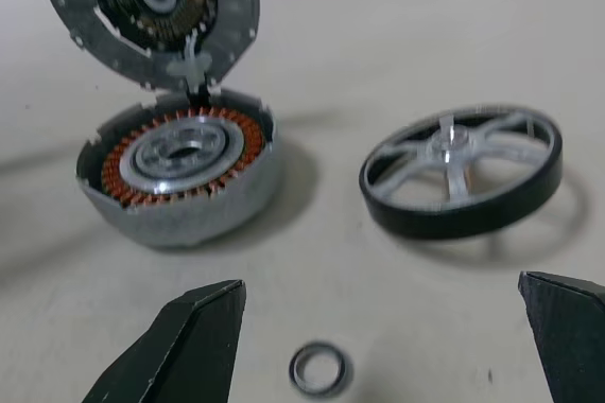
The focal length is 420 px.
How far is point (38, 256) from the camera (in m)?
0.20
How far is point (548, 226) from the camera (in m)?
0.17
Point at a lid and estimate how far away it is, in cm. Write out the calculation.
Pixel: (173, 40)
Opposite edges: (75, 41), (252, 41)
Span in the image = 252 - 75 = 177 px
Physical span ~ 7.7 cm
Depth = focal length * physical span / span in the image = 420 * 7.7 / 177 = 18.3 cm
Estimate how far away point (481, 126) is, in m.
0.19
